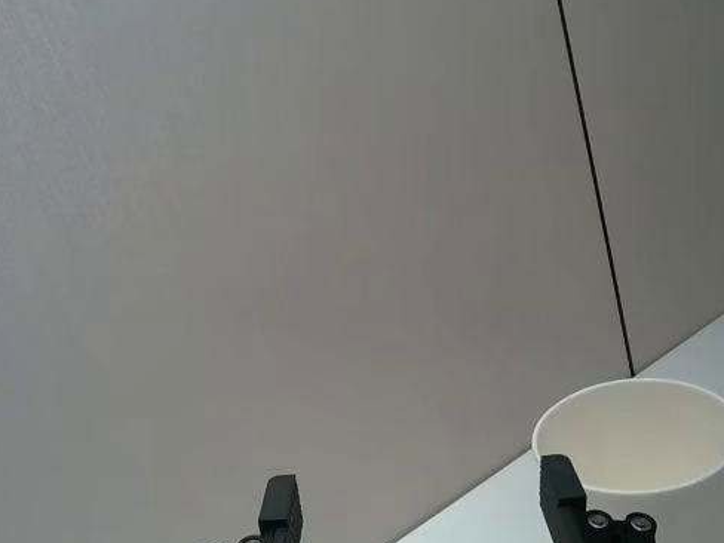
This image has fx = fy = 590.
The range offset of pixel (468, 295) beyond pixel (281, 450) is 6 cm.
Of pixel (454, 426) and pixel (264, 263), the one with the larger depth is pixel (454, 426).
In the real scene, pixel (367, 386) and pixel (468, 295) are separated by 9 cm, point to point.
